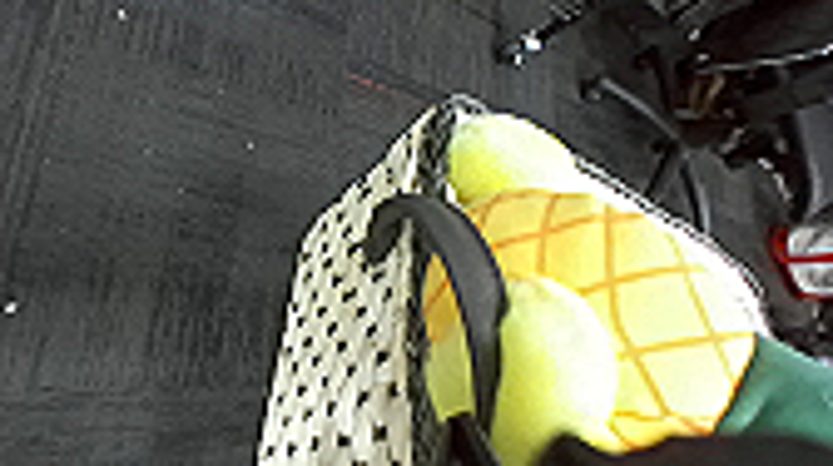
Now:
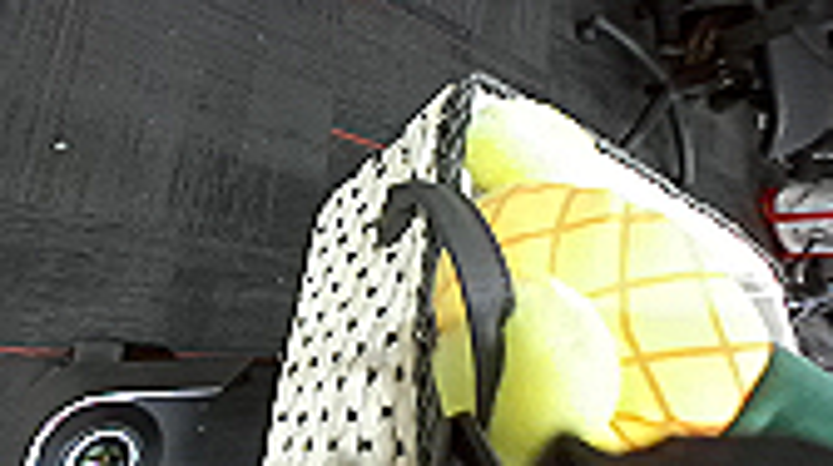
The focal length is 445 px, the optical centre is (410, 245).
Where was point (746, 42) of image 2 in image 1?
[769, 107]
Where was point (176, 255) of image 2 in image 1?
[155, 418]
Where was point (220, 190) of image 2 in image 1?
[208, 329]
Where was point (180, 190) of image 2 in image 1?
[160, 337]
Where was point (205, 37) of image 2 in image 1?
[186, 151]
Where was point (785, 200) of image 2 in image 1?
[796, 241]
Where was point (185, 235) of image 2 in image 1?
[167, 391]
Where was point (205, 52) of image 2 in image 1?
[186, 168]
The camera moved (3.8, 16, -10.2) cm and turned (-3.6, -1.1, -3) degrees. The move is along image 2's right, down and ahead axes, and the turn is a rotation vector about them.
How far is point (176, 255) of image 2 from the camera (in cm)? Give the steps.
In image 1: (155, 418)
Lens distortion: small
Corrected for the turn = (155, 418) rotated by (3.6, 1.1, 3) degrees = (164, 372)
Parallax in y = 372 − 255 = 117 px
Pixels from centre = 372 − 245 = 127 px
Depth = (focal length × move down − pixels from centre × move ahead) ÷ parallax = (445 × 16 − 127 × (-10.2)) ÷ 117 = (7120 − (-1295.4)) ÷ 117 = 8415.4 ÷ 117 = 71.9 cm
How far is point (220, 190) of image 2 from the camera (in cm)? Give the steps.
In image 1: (208, 329)
Lens distortion: small
Corrected for the turn = (208, 329) rotated by (3.6, 1.1, 3) degrees = (217, 290)
Parallax in y = 290 − 190 = 100 px
Pixels from centre = 290 − 245 = 45 px
Depth = (focal length × move down − pixels from centre × move ahead) ÷ parallax = (445 × 16 − 45 × (-10.2)) ÷ 100 = (7120 − (-459)) ÷ 100 = 7579 ÷ 100 = 75.8 cm
